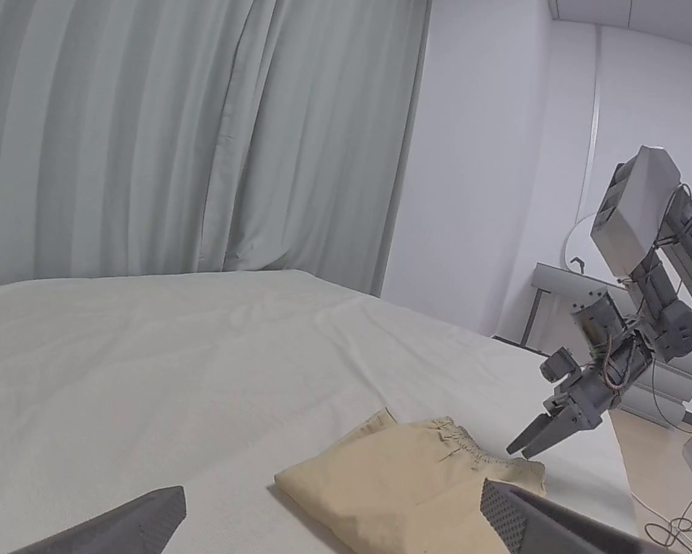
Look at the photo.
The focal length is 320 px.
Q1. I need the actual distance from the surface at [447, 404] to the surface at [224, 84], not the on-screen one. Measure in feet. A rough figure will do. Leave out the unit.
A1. 4

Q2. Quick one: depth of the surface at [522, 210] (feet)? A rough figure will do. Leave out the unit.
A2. 7

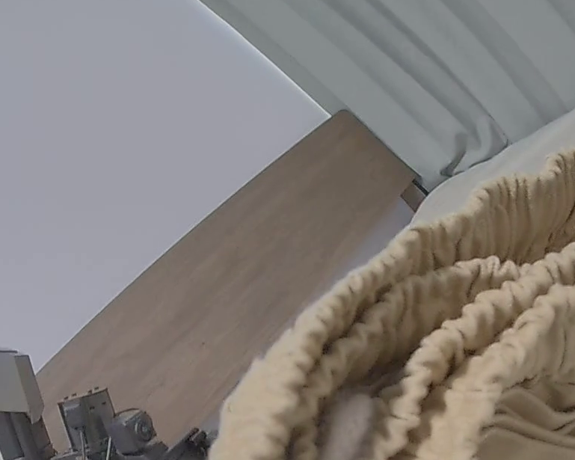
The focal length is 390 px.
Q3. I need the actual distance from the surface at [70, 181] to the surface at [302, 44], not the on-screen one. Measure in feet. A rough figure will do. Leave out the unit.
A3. 3

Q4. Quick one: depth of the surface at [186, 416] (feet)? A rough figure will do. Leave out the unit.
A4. 3

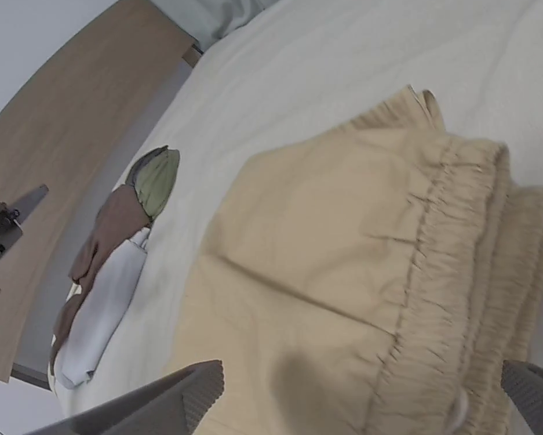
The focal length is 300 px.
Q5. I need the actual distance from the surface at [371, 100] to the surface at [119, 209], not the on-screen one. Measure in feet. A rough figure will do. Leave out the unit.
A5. 2

